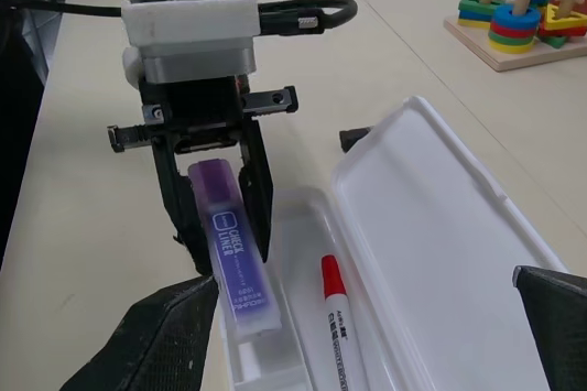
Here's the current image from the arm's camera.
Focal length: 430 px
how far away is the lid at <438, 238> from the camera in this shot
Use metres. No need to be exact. 0.24 metres.
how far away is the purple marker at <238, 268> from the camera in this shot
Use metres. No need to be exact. 0.22 metres.
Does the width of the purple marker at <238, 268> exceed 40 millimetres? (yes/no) No.
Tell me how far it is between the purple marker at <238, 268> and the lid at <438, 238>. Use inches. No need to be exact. 4 inches.
